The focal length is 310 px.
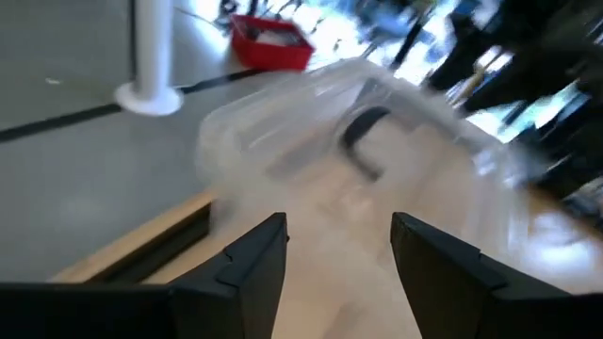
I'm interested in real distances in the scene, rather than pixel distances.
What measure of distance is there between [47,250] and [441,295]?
3.621 feet

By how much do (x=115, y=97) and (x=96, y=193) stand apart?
1.765 ft

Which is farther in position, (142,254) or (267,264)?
(142,254)

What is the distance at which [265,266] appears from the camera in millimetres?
74

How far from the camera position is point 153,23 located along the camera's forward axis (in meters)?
1.184

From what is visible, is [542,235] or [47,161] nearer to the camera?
[542,235]

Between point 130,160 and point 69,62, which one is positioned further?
point 69,62

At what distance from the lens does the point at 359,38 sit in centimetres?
311.3

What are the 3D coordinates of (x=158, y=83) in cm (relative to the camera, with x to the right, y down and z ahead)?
(-65.2, -40.1, 135.7)

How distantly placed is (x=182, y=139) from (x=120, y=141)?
23.3cm

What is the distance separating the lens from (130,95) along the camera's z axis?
136.1 centimetres

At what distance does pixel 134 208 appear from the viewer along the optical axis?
1019 mm

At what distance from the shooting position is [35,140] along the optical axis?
1.047 m

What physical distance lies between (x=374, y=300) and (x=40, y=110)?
141.3 cm

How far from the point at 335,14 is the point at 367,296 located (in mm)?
3431

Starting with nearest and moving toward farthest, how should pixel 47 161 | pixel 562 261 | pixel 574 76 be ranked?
pixel 574 76
pixel 562 261
pixel 47 161

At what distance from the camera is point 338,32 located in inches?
126.55

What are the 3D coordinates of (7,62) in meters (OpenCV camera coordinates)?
(-1.229, -0.456, 1.250)

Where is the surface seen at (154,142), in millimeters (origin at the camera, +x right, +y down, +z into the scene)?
(-613, -123, 1237)

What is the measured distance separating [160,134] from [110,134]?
181 mm

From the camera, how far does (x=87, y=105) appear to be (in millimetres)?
1247

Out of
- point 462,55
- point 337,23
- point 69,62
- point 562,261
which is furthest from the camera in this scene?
point 337,23

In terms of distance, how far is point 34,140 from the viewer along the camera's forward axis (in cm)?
104.6
